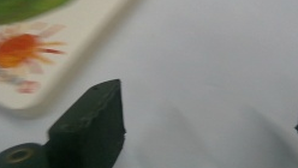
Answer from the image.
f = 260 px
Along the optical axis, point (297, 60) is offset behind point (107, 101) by 48 millimetres.
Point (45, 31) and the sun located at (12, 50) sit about 19 millimetres from each other.
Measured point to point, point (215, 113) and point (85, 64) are 71 millimetres apart.
